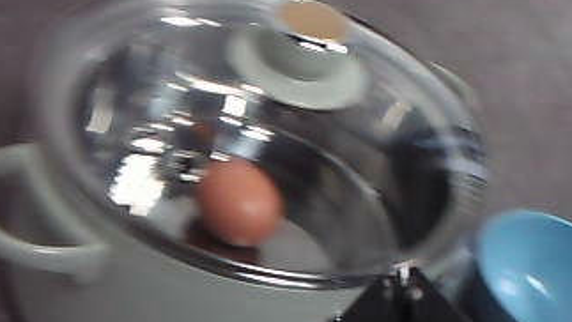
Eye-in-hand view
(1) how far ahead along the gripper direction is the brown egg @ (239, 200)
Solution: roughly 30.8 centimetres
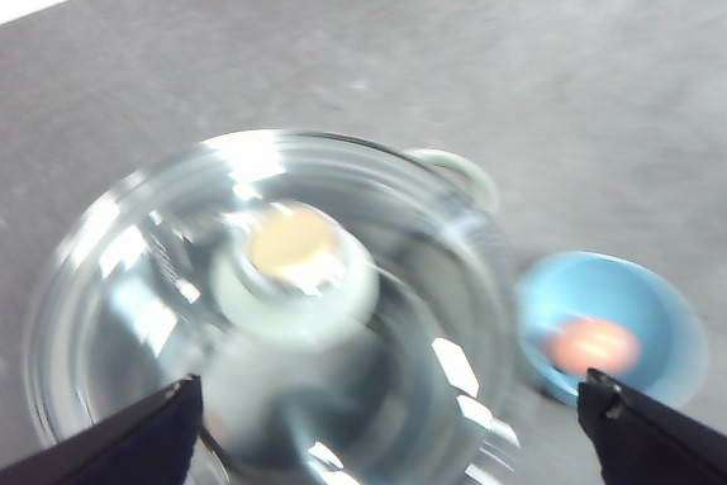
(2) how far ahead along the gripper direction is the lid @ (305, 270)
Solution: roughly 11.0 centimetres
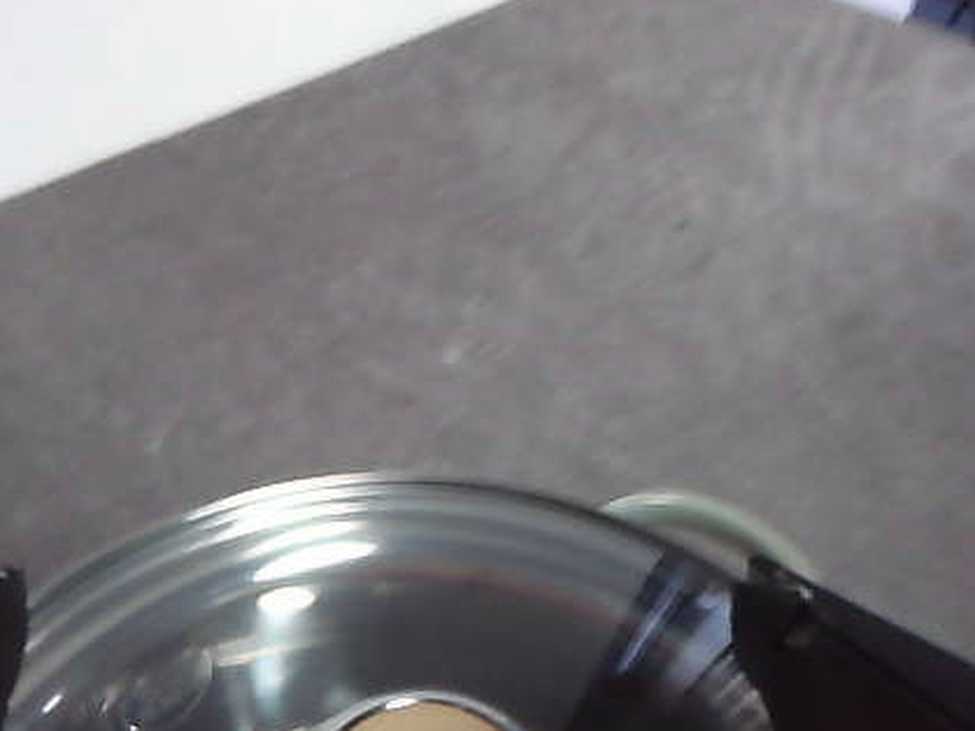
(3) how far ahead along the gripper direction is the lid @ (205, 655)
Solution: roughly 12.4 centimetres
